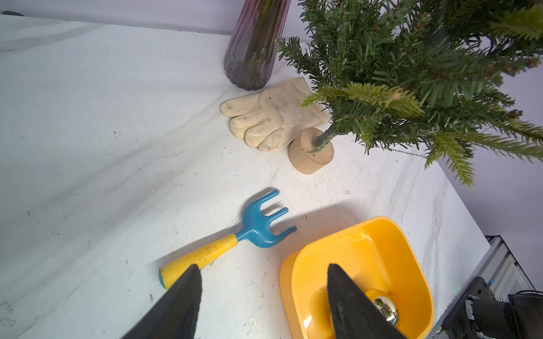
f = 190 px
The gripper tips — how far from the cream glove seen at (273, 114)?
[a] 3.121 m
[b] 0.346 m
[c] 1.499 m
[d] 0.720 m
b
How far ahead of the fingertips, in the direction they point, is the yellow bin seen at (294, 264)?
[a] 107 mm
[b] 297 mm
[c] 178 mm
a
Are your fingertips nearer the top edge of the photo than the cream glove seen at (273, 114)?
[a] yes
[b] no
b
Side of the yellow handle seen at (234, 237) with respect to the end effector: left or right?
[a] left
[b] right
a
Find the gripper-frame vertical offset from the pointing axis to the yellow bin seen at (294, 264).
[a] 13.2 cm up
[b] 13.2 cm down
b
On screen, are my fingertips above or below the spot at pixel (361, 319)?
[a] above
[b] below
a
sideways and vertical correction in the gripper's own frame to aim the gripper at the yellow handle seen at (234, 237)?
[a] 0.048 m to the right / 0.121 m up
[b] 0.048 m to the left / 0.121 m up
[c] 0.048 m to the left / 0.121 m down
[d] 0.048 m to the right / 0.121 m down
c
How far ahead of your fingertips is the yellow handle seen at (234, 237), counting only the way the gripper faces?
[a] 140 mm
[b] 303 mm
a
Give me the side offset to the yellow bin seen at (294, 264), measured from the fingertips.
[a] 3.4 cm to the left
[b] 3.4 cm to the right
b
